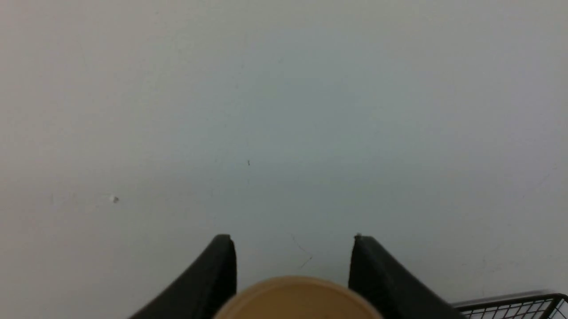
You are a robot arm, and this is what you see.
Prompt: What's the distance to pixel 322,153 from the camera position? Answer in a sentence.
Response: Pixel 322,153 sits 197 mm from the camera.

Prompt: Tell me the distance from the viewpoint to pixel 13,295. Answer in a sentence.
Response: The camera sees pixel 13,295 at a depth of 188 mm.

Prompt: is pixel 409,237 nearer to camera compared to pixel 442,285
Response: Yep

